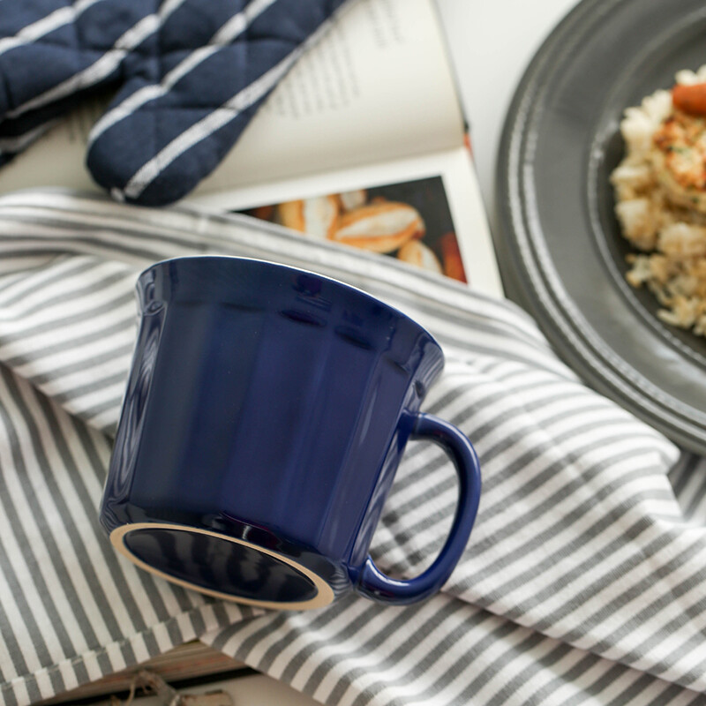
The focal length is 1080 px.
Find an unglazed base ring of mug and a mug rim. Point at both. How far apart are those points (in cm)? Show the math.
Unglazed base ring of mug: at (294, 605), depth ≈ 42.0 cm
Mug rim: at (304, 272), depth ≈ 36.6 cm
Gap in the image plane ≈ 12.6 cm
Depth gap = 42.0 - 36.6 = 5.4 cm
Straight-line distance = √(gap in the image plane² + depth gap²) = √(12.6² + 5.4²) = 13.7 cm
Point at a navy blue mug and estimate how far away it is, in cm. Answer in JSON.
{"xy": [273, 436], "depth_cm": 37.1}
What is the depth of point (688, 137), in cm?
48.1
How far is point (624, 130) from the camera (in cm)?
49.7
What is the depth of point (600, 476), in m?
0.441
